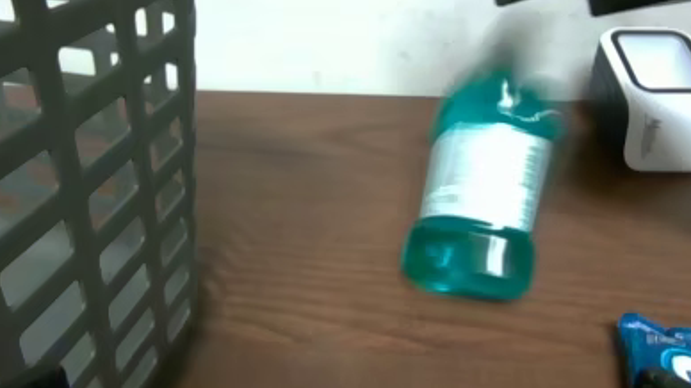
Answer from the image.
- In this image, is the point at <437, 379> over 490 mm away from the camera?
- No.
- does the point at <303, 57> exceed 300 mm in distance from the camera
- Yes.
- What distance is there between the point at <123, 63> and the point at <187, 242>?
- 103 mm.
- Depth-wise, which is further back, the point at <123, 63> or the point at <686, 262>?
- The point at <686, 262>.
